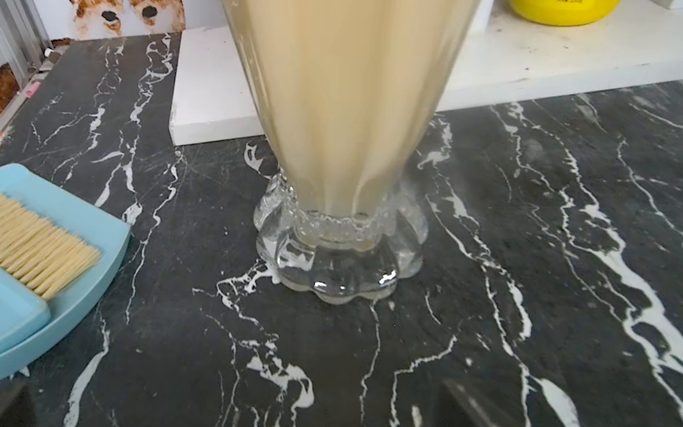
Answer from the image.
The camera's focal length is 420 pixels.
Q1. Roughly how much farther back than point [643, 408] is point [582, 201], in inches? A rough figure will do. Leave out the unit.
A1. 3

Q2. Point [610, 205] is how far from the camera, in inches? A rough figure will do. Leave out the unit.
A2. 10

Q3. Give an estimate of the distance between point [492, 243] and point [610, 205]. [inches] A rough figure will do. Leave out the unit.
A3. 3

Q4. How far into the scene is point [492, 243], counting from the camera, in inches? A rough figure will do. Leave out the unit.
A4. 10

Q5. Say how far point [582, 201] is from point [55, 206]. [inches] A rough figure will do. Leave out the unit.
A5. 12

